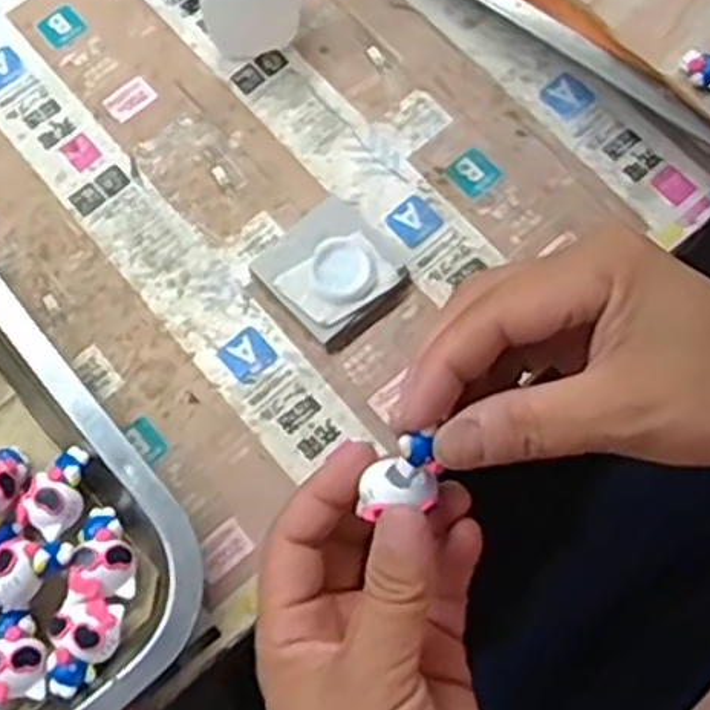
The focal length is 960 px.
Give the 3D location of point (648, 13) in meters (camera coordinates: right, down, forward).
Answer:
(0.139, -0.163, 0.455)

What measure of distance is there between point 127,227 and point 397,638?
0.219 m

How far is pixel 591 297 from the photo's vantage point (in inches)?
11.60

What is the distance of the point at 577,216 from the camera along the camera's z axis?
1.399 feet

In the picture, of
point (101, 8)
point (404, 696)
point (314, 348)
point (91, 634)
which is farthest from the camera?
point (101, 8)

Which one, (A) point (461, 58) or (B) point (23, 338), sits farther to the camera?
(A) point (461, 58)

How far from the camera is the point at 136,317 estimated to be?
0.410 m

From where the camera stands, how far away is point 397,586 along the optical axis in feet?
1.012

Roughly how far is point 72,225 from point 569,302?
0.234 metres

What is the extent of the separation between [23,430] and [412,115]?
22.3cm

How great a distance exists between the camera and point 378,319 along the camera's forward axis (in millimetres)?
414

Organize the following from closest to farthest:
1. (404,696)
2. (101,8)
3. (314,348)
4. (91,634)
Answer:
1. (404,696)
2. (91,634)
3. (314,348)
4. (101,8)

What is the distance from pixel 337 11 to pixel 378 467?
0.243 m

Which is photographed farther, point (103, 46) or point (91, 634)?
point (103, 46)

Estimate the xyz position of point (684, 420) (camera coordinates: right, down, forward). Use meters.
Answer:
(0.095, 0.018, 0.288)

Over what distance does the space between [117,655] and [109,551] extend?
0.038 m

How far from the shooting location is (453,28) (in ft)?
1.486

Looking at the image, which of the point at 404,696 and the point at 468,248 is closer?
the point at 404,696

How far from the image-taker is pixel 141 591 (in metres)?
0.372

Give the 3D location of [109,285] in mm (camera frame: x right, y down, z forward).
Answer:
(-109, -31, 415)

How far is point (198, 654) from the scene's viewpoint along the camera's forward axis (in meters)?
0.374

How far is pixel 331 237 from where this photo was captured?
411mm

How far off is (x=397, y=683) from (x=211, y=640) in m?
0.101
